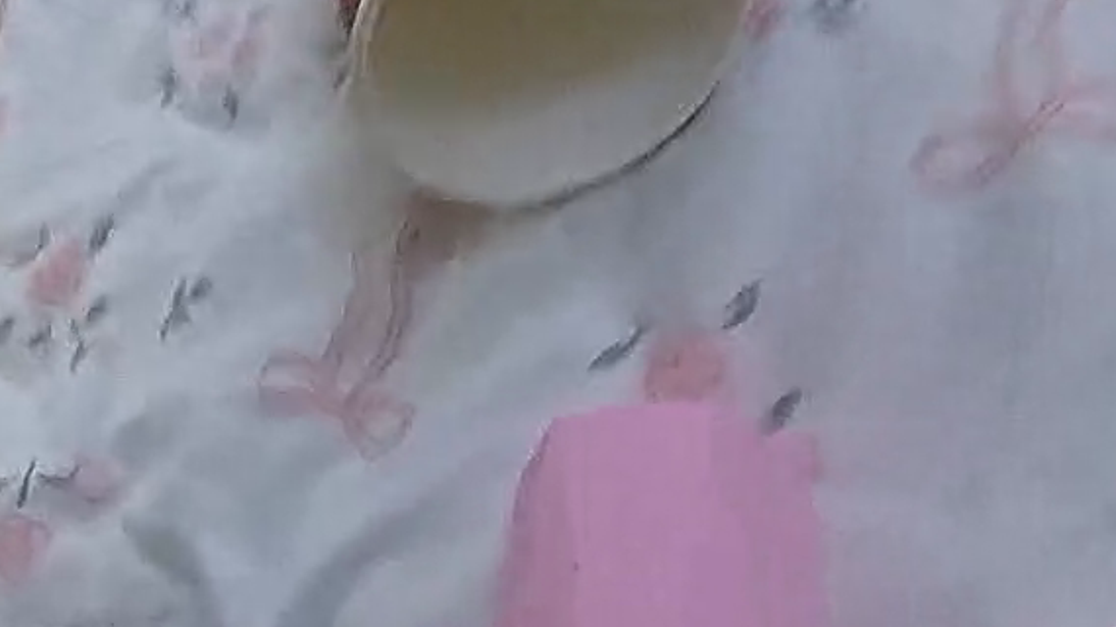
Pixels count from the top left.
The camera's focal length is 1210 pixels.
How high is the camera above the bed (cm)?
21.5
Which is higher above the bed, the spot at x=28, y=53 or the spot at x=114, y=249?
spot at x=28, y=53
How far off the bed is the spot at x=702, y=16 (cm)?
2.0
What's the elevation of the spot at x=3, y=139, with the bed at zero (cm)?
2.0
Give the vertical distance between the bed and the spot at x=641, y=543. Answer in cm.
3.9
